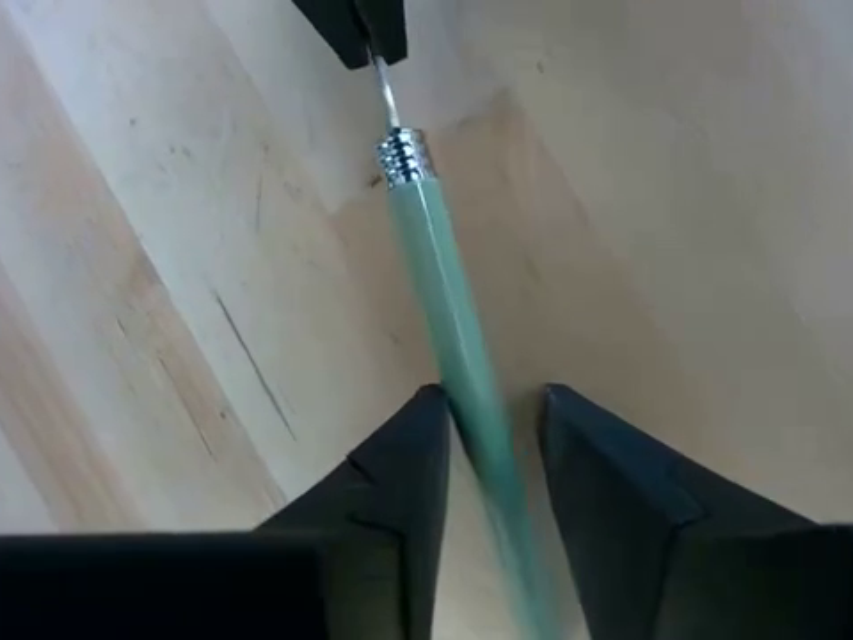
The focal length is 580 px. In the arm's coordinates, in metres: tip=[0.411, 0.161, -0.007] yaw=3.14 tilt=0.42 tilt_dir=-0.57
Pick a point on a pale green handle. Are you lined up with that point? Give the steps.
Pale green handle: pixel (441, 267)
Where the gripper would land: (508, 415)
Error right in the picture ≈ -0.008 m
Error up in the picture ≈ 0.029 m
Picture right, in the arm's axes = (cos(yaw), sin(yaw)) = (cos(3.14), sin(3.14)) = (-1.000, 0.002)
Picture up, in the arm's axes = (-sin(yaw), cos(yaw)) = (-0.002, -1.000)
Move = error right × picture right + error up × picture up = -0.008 × (-1.000, 0.002) + 0.029 × (-0.002, -1.000) = (0.008, -0.029) m
Target = tip + move = (0.411, 0.161) + (0.008, -0.029) = (0.419, 0.132) m
Length of the move = √(0.008² + (-0.029)²) = 0.030 m
Lined up (within 0.02 m)? 0.030 ≥ 0.02, so no
